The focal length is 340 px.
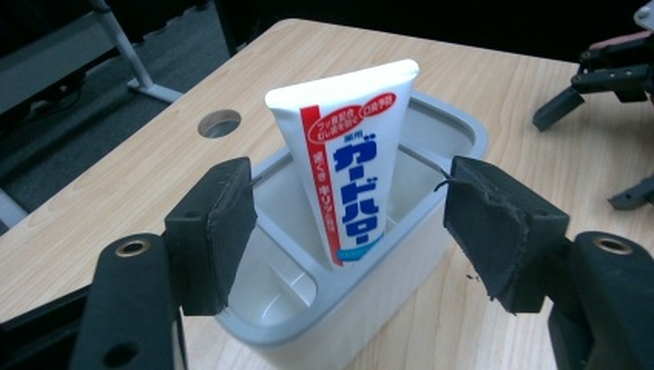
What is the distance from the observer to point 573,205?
0.848ft

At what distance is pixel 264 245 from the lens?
17.2 centimetres

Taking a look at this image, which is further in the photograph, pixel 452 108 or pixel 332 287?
pixel 452 108

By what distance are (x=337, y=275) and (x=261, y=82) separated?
34.7 cm

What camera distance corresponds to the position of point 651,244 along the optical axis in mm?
233

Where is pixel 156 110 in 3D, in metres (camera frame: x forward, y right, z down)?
(1.426, -0.724, -0.319)

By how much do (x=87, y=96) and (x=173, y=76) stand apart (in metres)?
0.413

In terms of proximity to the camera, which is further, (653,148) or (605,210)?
(653,148)

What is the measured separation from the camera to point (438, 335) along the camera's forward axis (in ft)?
0.691

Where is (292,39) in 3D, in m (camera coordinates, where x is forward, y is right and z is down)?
(0.484, -0.048, -0.211)

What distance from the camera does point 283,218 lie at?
0.189 meters

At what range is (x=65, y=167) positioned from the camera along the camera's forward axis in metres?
1.255

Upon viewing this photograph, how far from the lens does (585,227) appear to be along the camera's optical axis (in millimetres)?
247

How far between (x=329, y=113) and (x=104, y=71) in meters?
2.002

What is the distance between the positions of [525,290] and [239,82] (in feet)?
1.351

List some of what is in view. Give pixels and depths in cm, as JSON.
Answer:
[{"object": "tube", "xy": [350, 165], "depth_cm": 14.6}, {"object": "bin", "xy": [454, 128], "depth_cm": 18.1}]

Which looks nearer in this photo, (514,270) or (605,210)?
(514,270)

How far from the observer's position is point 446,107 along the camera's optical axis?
0.601 ft
